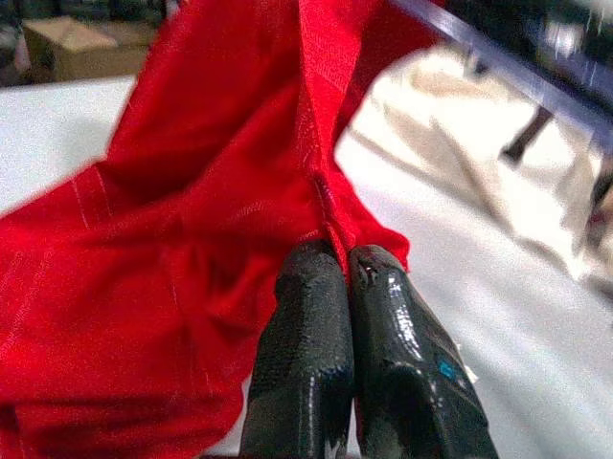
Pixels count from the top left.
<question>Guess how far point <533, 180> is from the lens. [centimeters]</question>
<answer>It's about 42.5 cm away.</answer>
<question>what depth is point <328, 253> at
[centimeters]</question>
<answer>It's roughly 7.9 cm from the lens.</answer>
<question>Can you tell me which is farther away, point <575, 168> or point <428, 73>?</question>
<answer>Point <428, 73>.</answer>
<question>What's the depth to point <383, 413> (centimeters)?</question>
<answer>I'd say 5.9 cm.</answer>
